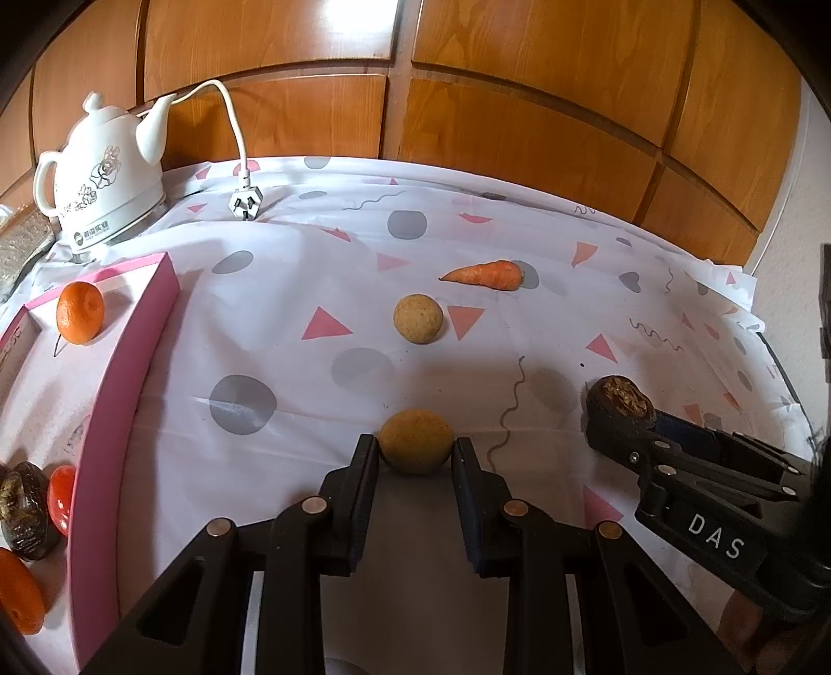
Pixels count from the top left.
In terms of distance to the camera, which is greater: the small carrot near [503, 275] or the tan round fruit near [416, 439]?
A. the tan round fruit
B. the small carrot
B
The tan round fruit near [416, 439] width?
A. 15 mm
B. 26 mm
B
